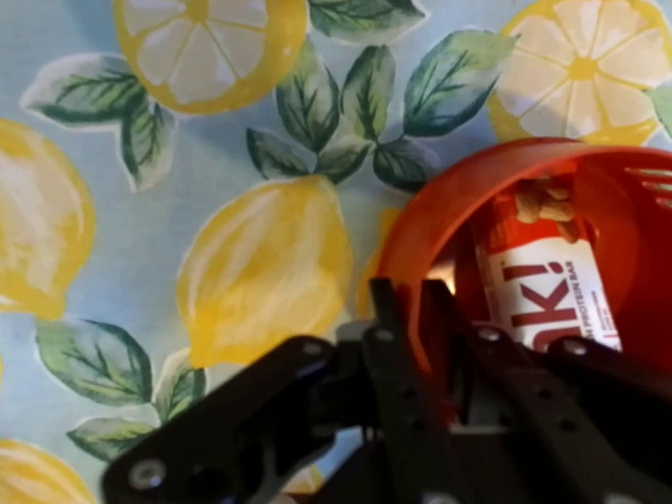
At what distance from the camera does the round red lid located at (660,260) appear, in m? It's 0.205 m away.
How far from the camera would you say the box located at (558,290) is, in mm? The depth is 176 mm.
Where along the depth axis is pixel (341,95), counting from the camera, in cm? That's 20.7 cm.
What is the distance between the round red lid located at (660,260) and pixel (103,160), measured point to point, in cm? Close to 22.4 cm.
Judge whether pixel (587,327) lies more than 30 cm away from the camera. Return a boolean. false
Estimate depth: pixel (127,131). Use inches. I'd estimate 8.0 in.
